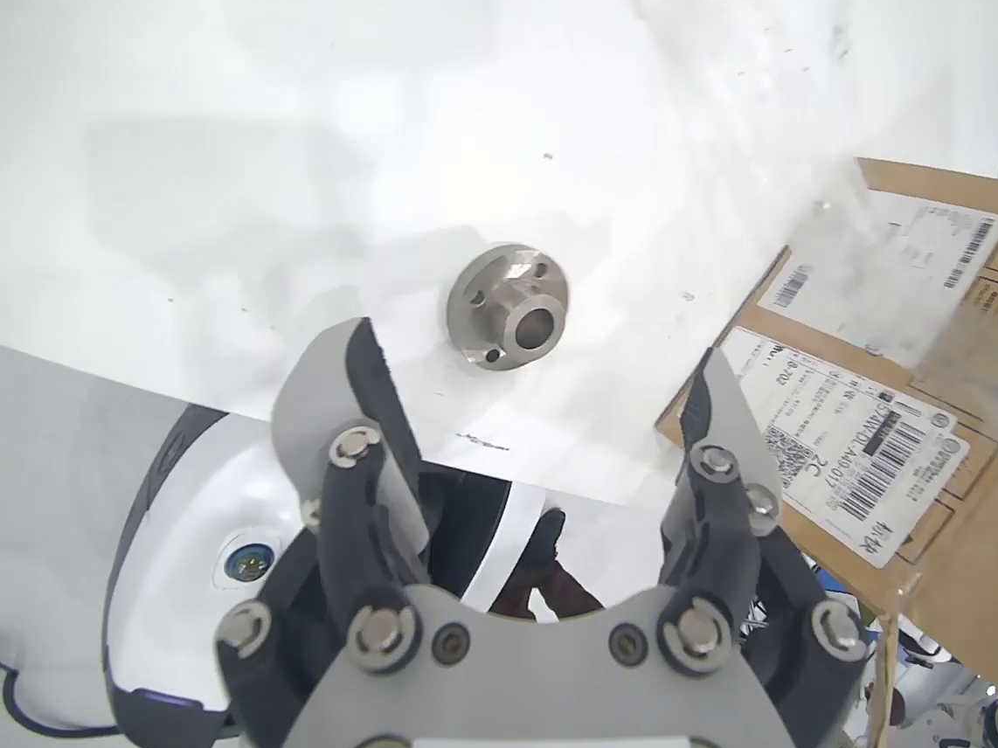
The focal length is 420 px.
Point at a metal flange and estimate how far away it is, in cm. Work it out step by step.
Pixel: (506, 320)
Edge pixels: (474, 365), (542, 252)
Size in pixels = sqrt((542 - 474)^2 + (365 - 252)^2) = 132 px
Real size ≈ 5.5 cm
Distance from the camera = focal length * real size / size in pixels = 420 * 5.5 / 132 = 17.5 cm
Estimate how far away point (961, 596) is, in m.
0.172
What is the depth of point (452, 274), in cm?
16.7
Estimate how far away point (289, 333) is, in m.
0.143
